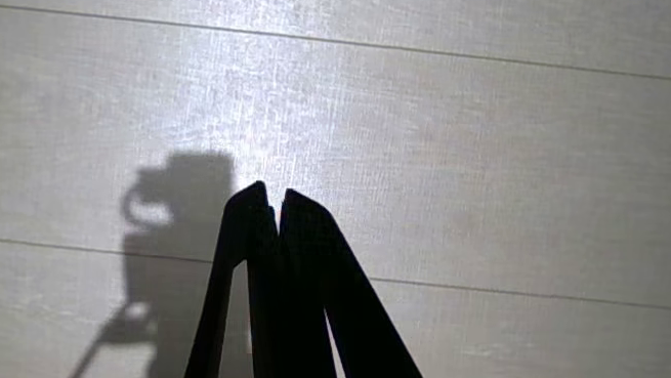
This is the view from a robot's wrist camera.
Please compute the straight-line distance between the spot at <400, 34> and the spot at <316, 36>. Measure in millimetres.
70 mm

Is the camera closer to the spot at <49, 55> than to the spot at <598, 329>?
yes

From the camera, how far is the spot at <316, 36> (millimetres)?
563 mm

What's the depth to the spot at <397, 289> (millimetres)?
577 mm

